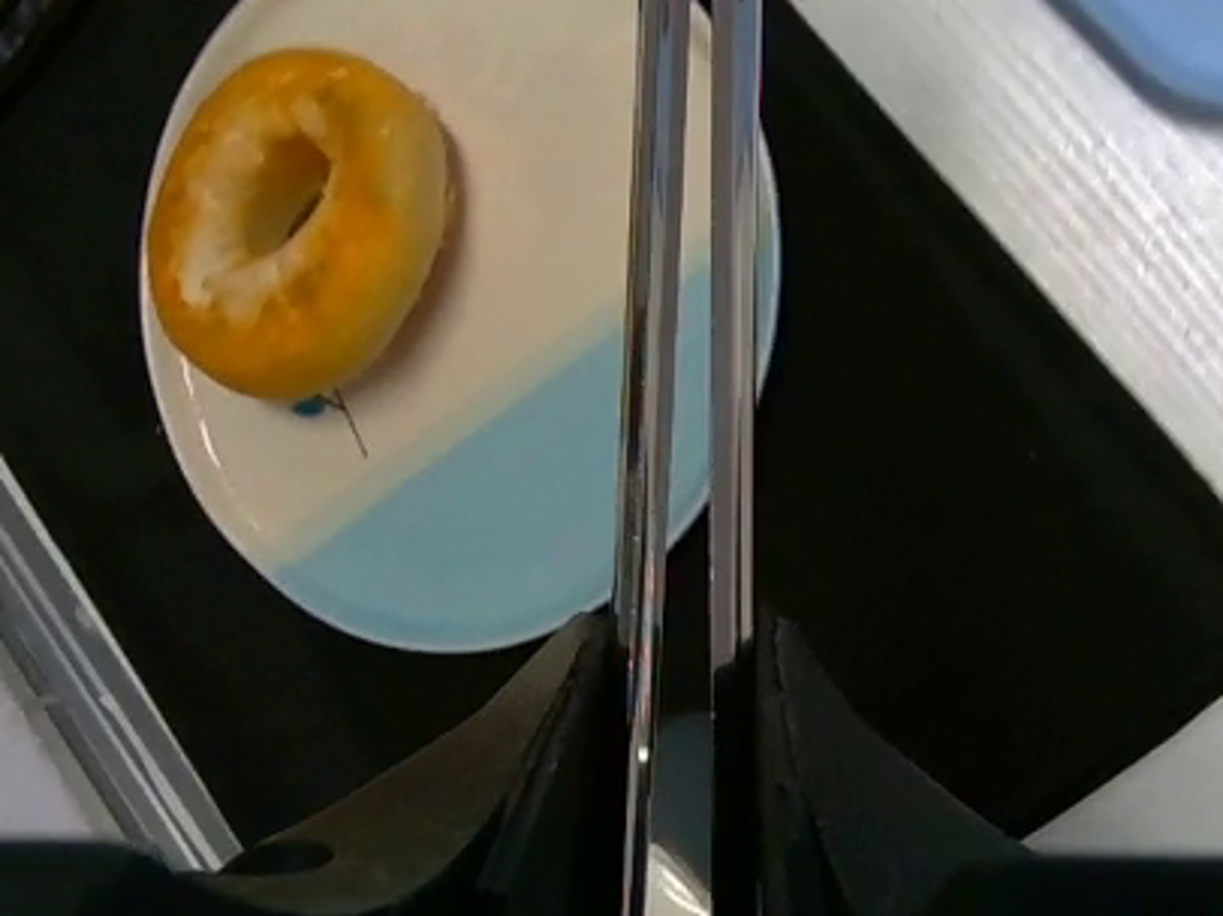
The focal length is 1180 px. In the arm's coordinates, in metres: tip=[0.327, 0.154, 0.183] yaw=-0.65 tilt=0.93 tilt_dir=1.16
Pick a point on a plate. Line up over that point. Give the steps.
Plate: at (495, 495)
Going straight down, the gripper lands at: (902, 583)
Gap right in the picture ~ -0.115 m
Gap up in the picture ~ 0.022 m
Picture right, in the arm's axes = (cos(yaw), sin(yaw)) = (cos(-0.65), sin(-0.65)) = (0.796, -0.605)
Picture up, in the arm's axes = (-sin(yaw), cos(yaw)) = (0.605, 0.796)
Move = gap right * picture right + gap up * picture up = -0.115 * (0.796, -0.605) + 0.022 * (0.605, 0.796) = (-0.078, 0.087) m
Goal = tip + move = (0.327, 0.154) + (-0.078, 0.087) = (0.249, 0.241) m
Distance to move = sqrt((-0.078)**2 + 0.087**2) = 0.117 m
Lined up before the move (within 0.02 m)? 0.117 >= 0.02, so no
